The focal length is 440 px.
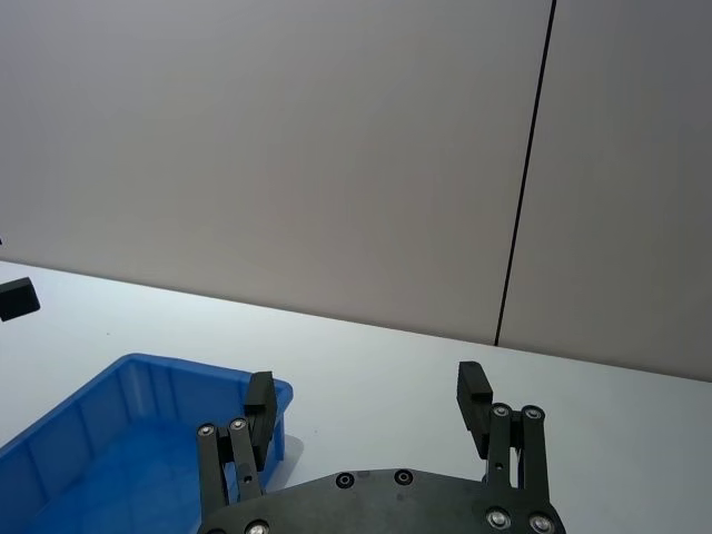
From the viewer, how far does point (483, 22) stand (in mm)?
461

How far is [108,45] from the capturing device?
0.591m

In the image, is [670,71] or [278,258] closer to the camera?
[670,71]

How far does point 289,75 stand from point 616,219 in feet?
1.386

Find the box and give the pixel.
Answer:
(110, 434)

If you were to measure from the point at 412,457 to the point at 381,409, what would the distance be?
0.070 metres

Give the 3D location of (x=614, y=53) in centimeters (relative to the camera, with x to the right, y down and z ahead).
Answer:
(26.3, -21.6, 43.7)

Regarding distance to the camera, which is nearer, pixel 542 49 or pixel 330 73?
pixel 542 49

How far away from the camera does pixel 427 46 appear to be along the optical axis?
0.485m

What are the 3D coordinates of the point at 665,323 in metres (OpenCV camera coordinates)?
(0.373, 0.067, 0.519)

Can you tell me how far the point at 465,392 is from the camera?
15.6cm

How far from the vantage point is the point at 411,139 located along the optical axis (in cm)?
52.7

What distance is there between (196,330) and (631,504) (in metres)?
0.519

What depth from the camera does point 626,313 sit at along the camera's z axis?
52.8 centimetres

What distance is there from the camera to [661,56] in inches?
16.82

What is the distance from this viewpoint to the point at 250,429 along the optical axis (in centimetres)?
14.0

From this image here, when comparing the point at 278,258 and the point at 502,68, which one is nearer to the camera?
the point at 502,68

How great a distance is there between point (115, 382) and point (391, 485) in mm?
385
